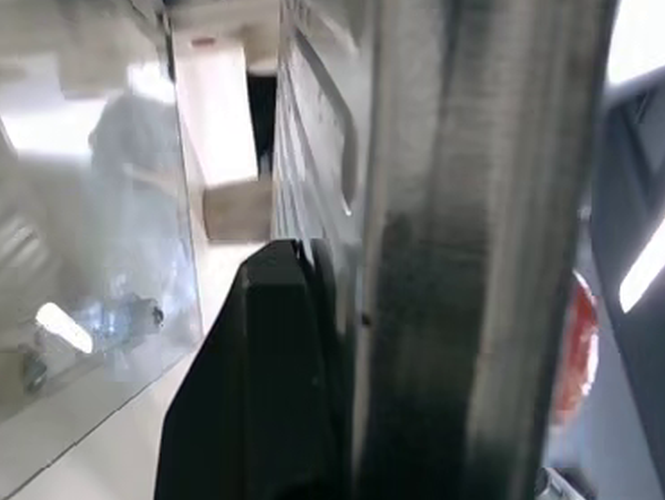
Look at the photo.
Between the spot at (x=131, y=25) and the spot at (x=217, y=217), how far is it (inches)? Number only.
8.7
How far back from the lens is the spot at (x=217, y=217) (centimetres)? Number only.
51.3
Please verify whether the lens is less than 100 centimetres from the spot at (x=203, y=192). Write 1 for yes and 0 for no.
1
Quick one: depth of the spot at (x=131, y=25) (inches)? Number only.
12.0
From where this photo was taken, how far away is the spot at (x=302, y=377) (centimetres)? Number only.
6.6
